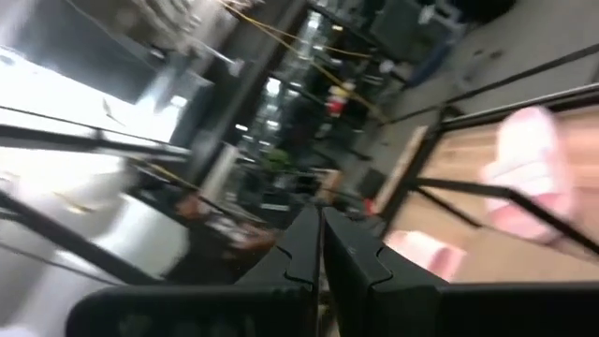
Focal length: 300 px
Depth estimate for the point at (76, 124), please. 1990 millimeters.
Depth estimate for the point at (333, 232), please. 87 millimeters.
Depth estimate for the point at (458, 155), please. 668 millimeters.
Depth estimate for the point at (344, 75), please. 4599 millimeters.
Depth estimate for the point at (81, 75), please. 2188 millimeters.
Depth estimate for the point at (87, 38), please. 2058 millimeters.
